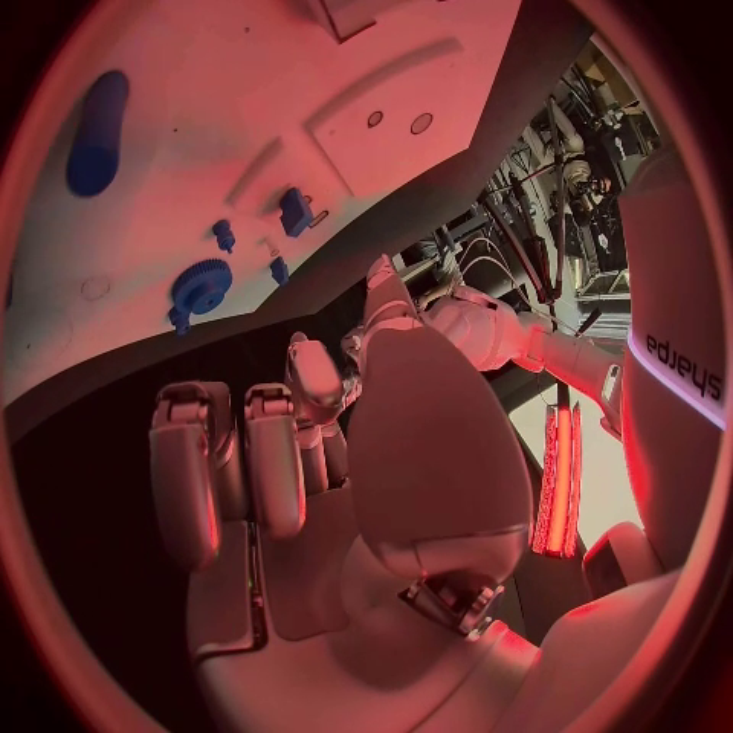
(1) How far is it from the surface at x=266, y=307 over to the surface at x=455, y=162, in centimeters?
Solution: roughly 38.6 centimeters
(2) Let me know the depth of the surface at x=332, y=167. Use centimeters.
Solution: roughly 13.6 centimeters
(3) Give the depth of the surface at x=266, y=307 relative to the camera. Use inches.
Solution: roughly 14.9 inches
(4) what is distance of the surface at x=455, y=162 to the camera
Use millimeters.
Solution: roughly 220 millimeters
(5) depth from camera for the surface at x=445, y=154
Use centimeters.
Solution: roughly 18.0 centimeters
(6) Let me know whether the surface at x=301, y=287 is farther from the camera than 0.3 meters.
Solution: yes
